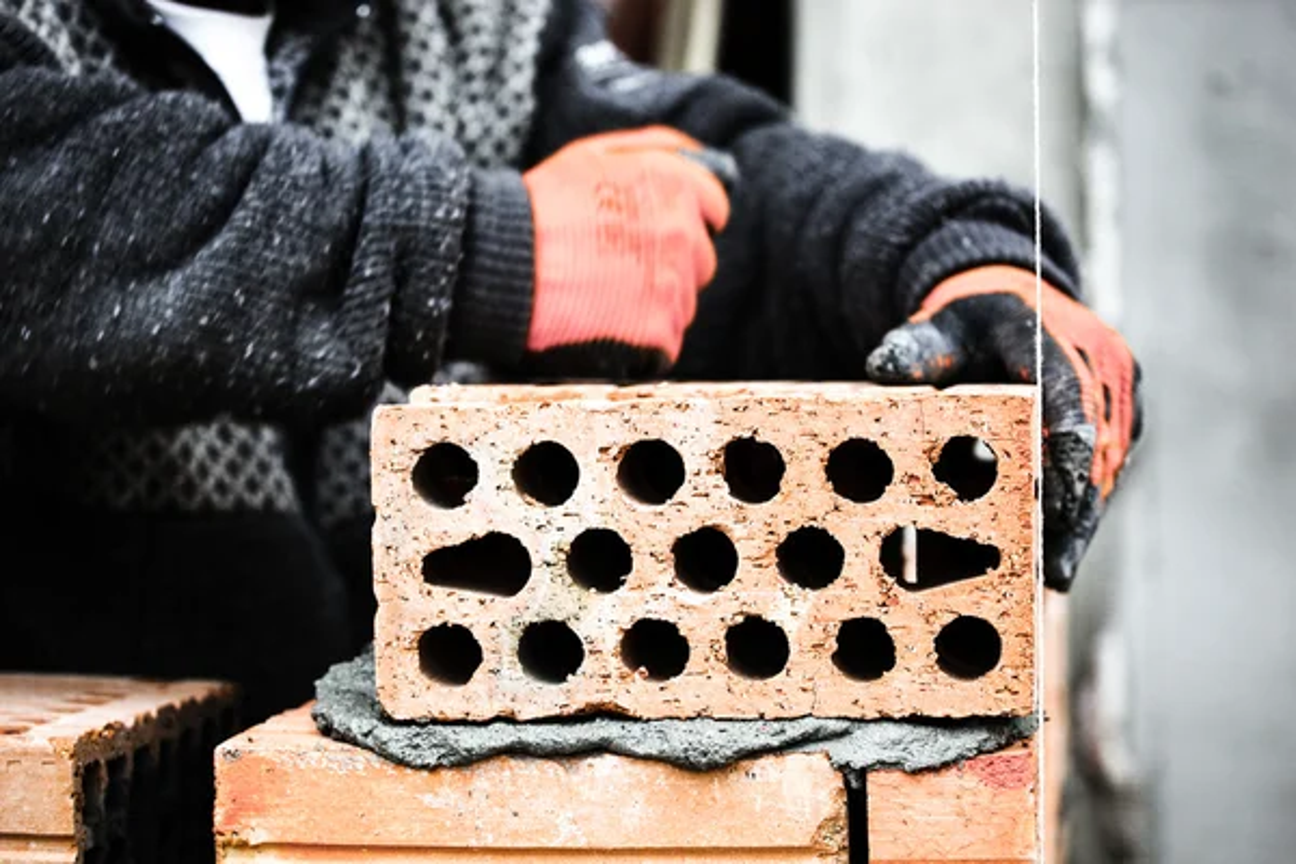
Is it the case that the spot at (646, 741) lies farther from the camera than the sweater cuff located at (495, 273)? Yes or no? No.
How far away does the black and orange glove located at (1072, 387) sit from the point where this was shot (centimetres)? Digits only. 86.5
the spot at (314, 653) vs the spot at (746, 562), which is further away spot at (314, 653)
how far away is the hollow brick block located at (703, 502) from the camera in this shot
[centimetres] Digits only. 79.2
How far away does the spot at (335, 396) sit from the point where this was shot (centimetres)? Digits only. 90.1
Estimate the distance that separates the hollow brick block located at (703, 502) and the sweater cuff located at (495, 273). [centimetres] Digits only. 18.2
